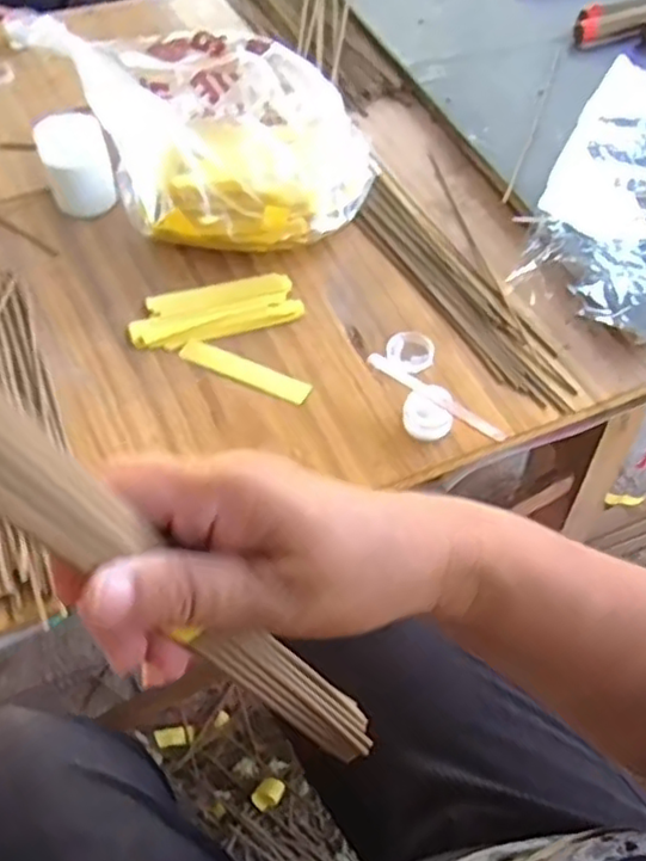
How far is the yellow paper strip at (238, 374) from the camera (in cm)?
59.3
